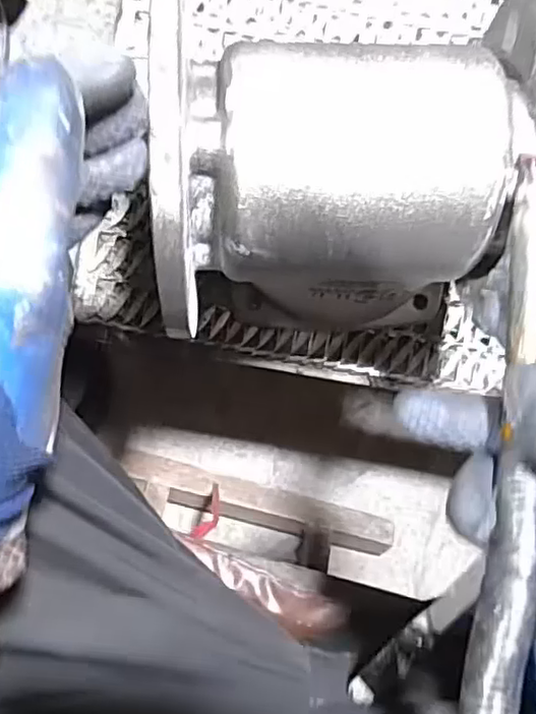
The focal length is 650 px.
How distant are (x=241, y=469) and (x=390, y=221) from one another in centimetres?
40.3

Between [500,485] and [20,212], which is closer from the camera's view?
[20,212]

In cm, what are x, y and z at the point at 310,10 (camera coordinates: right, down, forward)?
(2.9, -23.6, 45.5)

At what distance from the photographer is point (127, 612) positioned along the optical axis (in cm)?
29.5

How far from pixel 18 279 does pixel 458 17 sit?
1.321 feet

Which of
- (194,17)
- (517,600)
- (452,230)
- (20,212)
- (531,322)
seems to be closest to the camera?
(20,212)

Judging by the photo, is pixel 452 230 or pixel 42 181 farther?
pixel 452 230

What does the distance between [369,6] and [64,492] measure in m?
0.383

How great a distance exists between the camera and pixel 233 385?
66.0cm

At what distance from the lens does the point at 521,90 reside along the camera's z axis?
326mm

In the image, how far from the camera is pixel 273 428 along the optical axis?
0.673m

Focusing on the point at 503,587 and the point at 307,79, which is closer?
the point at 503,587

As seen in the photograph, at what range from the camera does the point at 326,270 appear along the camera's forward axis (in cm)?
33.8

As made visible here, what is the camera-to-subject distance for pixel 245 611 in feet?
1.097

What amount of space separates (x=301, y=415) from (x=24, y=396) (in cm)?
49.6

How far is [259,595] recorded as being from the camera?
1.415 ft

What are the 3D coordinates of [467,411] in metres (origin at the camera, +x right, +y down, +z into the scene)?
(0.083, 0.023, 0.272)

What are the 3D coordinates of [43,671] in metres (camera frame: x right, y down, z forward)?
(-0.100, 0.140, 0.280)

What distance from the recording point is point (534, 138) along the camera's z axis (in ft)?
1.025

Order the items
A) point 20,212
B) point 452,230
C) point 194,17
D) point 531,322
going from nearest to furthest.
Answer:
point 20,212, point 531,322, point 452,230, point 194,17

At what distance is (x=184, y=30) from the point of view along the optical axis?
44.5 cm

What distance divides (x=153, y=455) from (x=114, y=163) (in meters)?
0.440

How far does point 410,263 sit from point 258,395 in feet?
1.149
